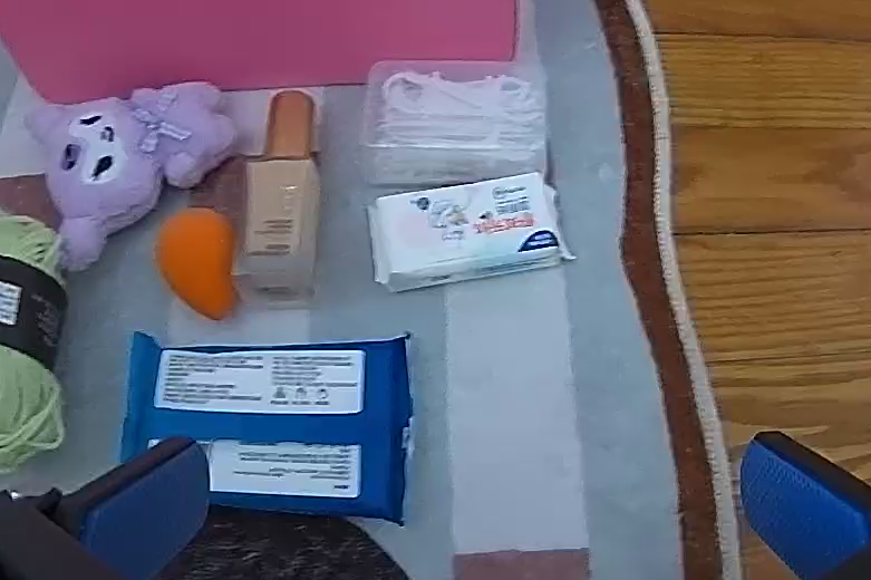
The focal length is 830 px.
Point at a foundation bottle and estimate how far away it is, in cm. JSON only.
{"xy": [282, 195], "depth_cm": 37.6}
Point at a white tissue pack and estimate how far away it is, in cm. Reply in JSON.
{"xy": [466, 229], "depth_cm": 37.8}
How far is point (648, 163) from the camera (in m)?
0.42
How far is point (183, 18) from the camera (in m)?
0.39
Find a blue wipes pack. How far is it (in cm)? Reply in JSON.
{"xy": [270, 413], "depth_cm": 34.2}
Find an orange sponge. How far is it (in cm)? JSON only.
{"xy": [201, 268], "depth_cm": 36.2}
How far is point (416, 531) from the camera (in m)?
0.34
